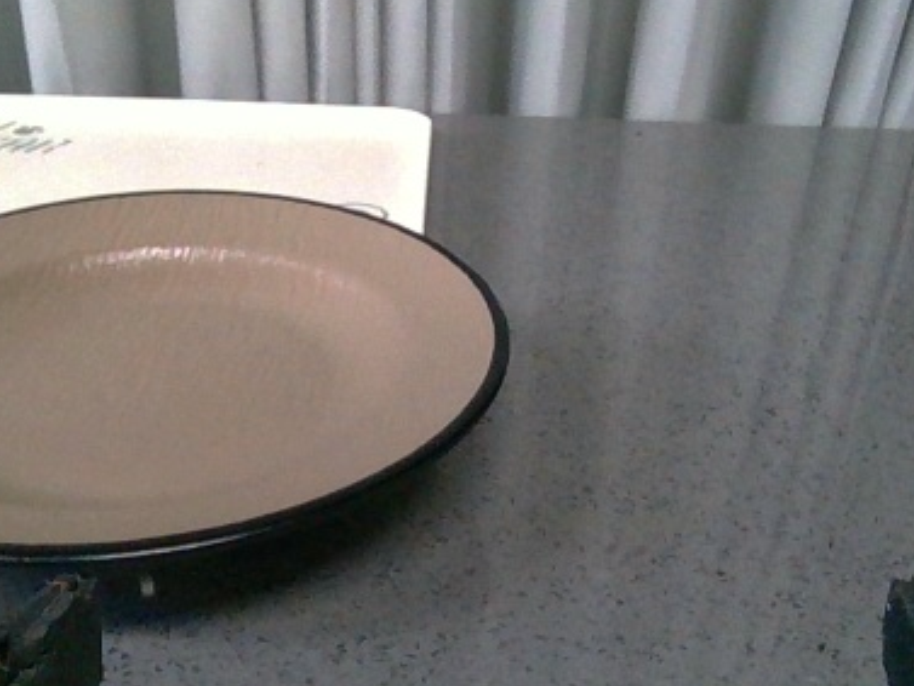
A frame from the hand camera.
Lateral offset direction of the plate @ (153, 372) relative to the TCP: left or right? Left
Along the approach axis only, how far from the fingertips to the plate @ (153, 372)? About 21.8 centimeters
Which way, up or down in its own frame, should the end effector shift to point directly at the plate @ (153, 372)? Down
